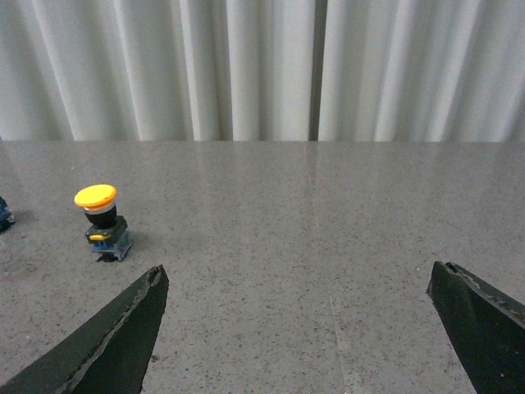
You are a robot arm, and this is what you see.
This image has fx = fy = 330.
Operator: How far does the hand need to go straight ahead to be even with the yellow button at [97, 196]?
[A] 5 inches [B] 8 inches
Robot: [B]
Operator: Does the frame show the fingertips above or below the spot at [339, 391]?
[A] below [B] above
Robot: [B]
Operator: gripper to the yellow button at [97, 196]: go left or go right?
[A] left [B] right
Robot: [A]
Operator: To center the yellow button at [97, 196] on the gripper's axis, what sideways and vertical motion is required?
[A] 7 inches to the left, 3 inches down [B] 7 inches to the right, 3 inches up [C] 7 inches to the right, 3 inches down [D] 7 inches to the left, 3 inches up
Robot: [A]
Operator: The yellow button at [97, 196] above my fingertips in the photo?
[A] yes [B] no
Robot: [A]
